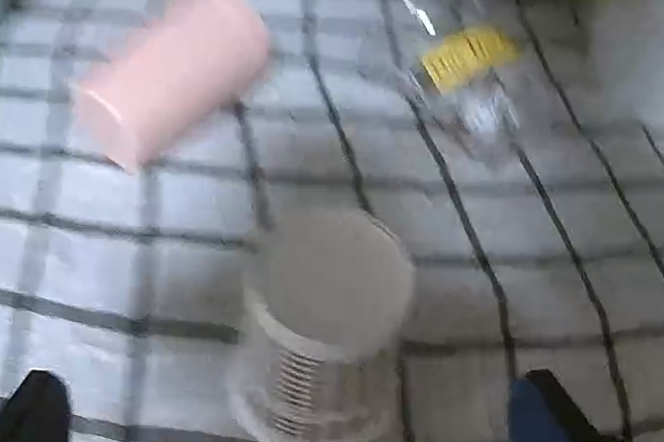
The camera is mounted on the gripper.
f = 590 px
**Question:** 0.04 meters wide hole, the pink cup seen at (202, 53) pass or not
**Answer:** No

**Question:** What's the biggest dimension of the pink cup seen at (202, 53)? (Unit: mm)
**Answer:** 117 millimeters

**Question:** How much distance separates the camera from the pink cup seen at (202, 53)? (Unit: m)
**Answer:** 0.320 meters

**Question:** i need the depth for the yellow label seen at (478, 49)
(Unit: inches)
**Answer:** 12.4 inches

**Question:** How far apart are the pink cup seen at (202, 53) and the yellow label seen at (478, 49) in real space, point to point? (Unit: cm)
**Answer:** 15.7 centimeters

